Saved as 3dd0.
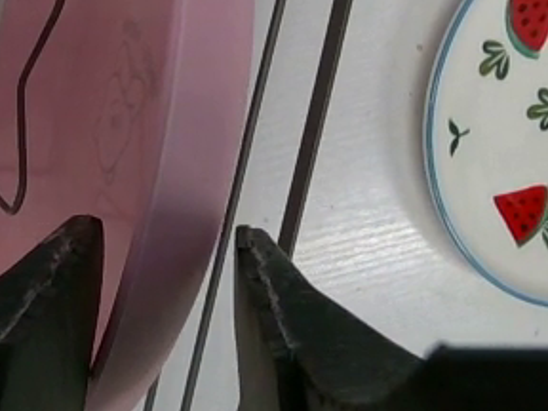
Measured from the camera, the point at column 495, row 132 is 0.383 m away.
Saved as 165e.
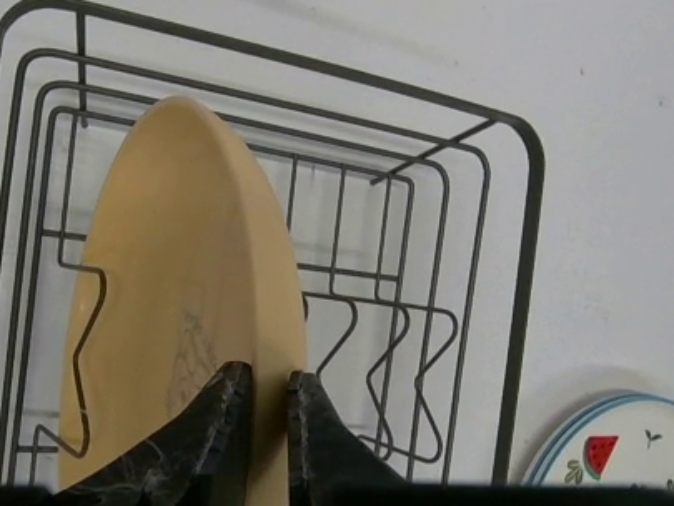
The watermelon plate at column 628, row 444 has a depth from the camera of 0.498 m.
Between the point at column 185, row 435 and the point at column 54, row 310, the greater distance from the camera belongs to the point at column 54, row 310.
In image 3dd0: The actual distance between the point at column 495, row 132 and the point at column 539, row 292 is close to 0.095 m.
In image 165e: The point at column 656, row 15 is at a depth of 0.522 m.
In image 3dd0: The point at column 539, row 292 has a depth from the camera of 0.418 m.
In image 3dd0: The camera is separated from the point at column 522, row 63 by 0.379 m.
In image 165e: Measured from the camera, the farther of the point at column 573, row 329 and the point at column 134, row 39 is the point at column 573, row 329.
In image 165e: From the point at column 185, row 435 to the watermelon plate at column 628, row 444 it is 0.484 m.
